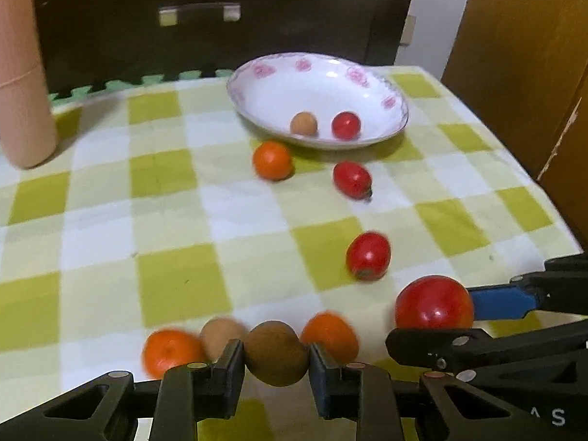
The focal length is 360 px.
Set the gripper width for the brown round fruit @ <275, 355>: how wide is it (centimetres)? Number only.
2.4
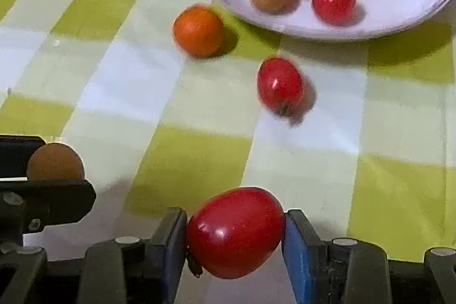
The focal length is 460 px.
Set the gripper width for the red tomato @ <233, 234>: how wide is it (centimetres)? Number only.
3.1
